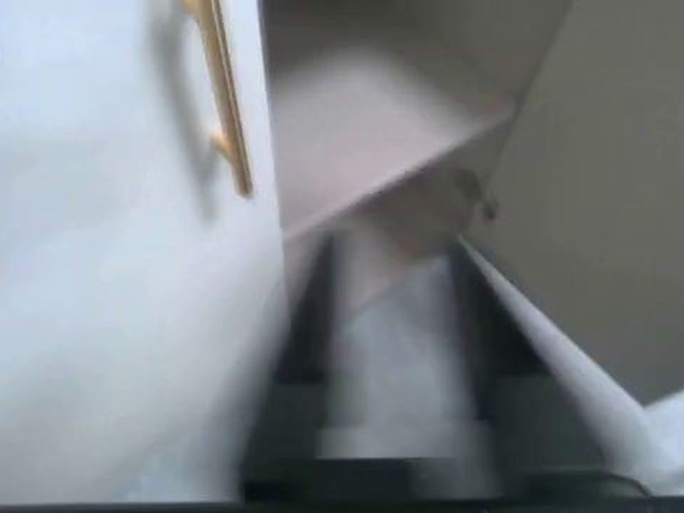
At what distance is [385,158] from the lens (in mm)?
538

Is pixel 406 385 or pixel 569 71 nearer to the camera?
pixel 569 71

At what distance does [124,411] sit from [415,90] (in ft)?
1.673

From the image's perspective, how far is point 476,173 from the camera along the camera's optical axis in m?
0.722

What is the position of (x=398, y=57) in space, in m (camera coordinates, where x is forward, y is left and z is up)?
(0.639, -0.078, 0.275)

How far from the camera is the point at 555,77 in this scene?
0.532 m

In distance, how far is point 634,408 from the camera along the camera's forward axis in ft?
2.612

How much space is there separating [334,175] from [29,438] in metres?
0.378

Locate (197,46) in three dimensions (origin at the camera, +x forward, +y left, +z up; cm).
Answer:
(23.6, 7.3, 10.6)

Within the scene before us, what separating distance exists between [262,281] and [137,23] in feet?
0.946

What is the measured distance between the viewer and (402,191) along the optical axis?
33.87 inches

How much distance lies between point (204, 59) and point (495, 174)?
53.8 centimetres

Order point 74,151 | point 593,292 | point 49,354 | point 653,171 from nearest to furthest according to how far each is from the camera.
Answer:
point 74,151 < point 49,354 < point 653,171 < point 593,292

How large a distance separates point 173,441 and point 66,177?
516 mm

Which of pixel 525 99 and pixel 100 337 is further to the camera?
pixel 525 99

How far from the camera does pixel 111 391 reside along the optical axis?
1.422ft

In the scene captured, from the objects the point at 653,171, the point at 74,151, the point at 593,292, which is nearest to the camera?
the point at 74,151

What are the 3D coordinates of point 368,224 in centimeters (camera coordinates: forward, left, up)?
(81.5, -4.7, 5.6)

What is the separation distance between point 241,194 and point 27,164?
0.120 m

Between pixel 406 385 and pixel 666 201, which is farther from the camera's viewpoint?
pixel 406 385

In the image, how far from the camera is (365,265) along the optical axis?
77.8cm

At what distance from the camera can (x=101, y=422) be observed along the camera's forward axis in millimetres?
466

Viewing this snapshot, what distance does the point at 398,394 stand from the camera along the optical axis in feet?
2.592
